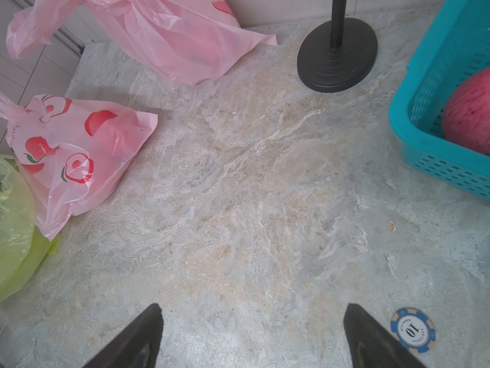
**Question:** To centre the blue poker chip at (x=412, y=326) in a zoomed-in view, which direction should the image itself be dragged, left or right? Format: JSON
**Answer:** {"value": "left"}

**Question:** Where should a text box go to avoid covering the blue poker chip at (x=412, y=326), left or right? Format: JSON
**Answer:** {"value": "left"}

